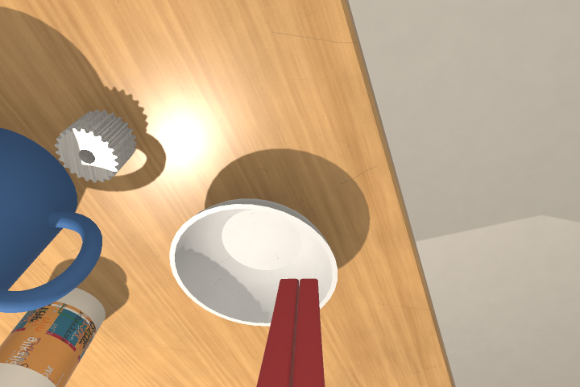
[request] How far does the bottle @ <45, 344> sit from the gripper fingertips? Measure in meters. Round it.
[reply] 0.22 meters.
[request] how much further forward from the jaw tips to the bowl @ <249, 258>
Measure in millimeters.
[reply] 97 millimeters.
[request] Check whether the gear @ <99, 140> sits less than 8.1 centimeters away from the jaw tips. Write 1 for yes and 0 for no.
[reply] 0
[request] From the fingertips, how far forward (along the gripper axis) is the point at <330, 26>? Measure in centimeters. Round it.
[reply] 10 centimeters.
